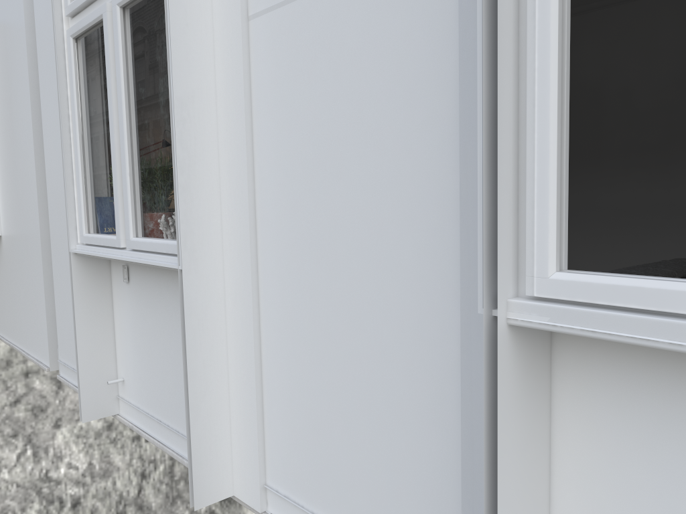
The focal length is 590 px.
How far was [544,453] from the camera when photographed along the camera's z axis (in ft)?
3.69

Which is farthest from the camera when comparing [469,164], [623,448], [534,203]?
[469,164]

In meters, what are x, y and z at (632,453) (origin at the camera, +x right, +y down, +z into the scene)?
(0.50, 0.34, 1.02)

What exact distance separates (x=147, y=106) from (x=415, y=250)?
4.01 ft

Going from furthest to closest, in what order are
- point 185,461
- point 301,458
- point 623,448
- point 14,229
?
point 14,229, point 185,461, point 301,458, point 623,448

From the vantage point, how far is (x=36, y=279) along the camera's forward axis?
12.3 feet

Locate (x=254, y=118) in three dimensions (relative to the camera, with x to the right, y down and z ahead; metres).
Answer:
(-0.27, -0.41, 1.79)

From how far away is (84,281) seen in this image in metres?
2.70

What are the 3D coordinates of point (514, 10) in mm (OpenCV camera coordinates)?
(282, -403, 979)

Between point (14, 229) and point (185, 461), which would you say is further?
point (14, 229)

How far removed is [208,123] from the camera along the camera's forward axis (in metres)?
1.88

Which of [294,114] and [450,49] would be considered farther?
[294,114]

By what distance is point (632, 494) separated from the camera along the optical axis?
1.03 metres

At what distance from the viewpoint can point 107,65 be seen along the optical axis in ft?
7.40

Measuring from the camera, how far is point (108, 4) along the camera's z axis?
7.29ft

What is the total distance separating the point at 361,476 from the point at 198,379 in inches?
25.5

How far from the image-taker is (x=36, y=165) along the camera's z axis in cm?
356

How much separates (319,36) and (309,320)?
76cm

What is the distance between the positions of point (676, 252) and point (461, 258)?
4939 millimetres

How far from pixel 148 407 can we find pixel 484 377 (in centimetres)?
195

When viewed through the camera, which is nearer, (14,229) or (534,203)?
(534,203)

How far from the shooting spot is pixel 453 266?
4.19 feet

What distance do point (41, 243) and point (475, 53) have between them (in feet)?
10.6
